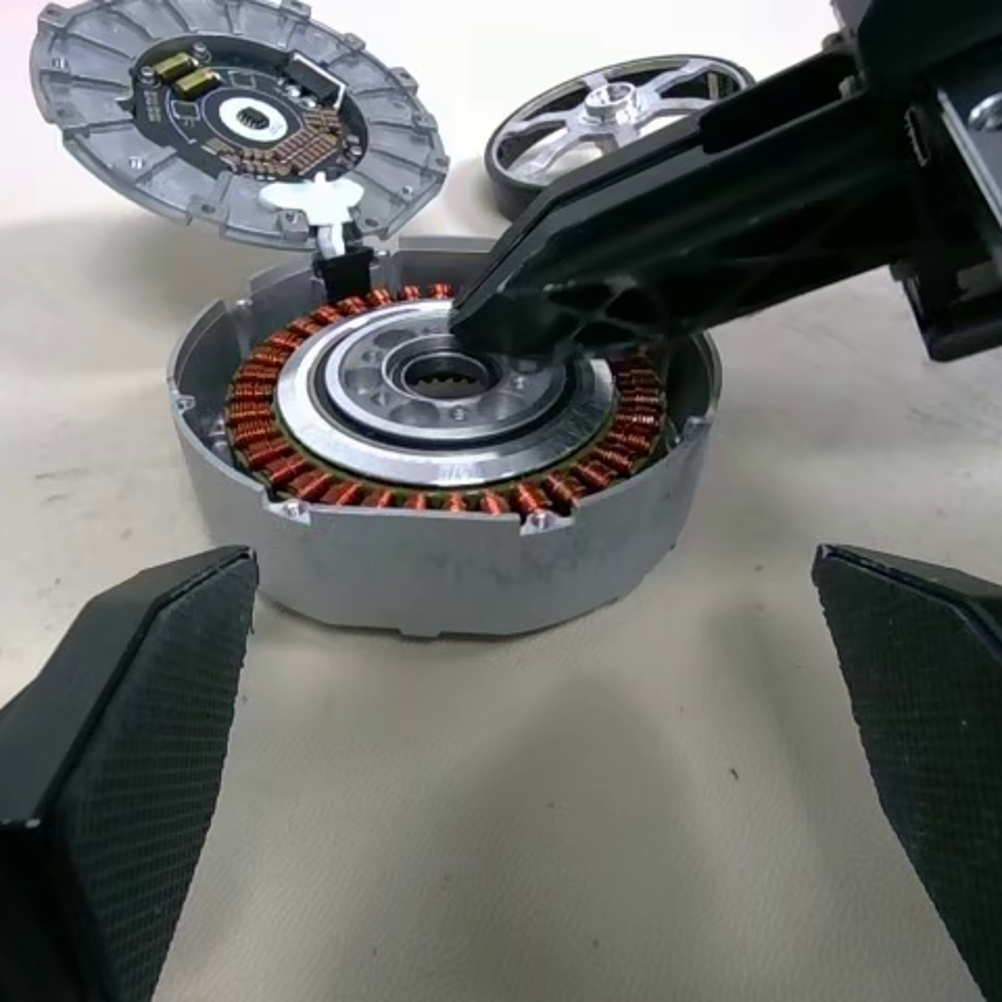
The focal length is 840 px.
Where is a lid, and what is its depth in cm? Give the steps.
Position in the image: (249, 120)
Opposite edges: (35, 84), (443, 149)
Apparent size = sqrt((443 - 35)^2 + (149 - 84)^2) = 413 px
Real size: about 8.6 cm
Distance from the camera = focal length * real size / apparent size = 840 * 8.6 / 413 = 17.5 cm
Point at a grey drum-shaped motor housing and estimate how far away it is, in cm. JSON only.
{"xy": [389, 568], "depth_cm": 11.1}
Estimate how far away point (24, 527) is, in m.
0.145
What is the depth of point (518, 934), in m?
0.094
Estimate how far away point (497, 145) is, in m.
0.256
